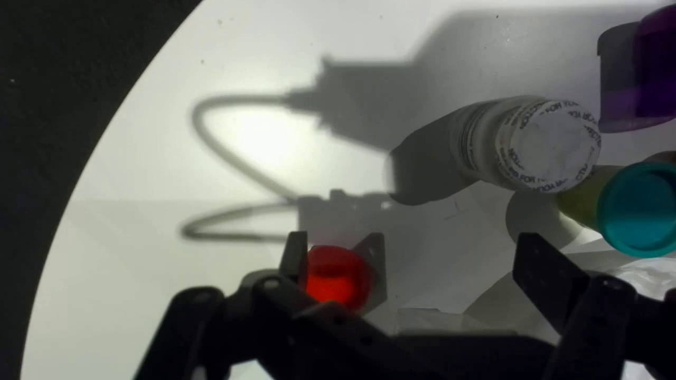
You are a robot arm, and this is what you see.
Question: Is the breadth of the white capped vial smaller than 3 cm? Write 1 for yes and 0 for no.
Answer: 0

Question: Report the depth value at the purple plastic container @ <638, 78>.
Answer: Roughly 24.0 cm

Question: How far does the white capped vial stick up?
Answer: Roughly 9.0 cm

